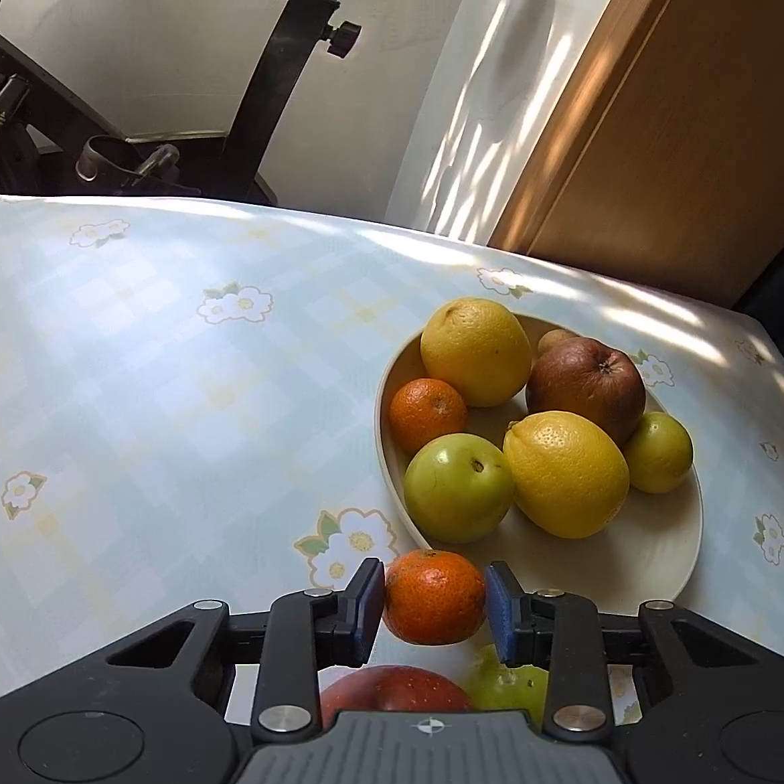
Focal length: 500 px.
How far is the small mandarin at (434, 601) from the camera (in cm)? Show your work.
True span ~ 3.0 cm
Endpoints: (431, 645), (438, 550)
Apparent span = sqrt((438 - 431)**2 + (645 - 550)**2) = 95 px
Depth = focal length * true span / apparent span = 500 * 3.0 / 95 = 15.8 cm
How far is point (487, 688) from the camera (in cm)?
16.8
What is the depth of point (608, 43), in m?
0.28
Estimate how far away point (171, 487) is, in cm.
20.4
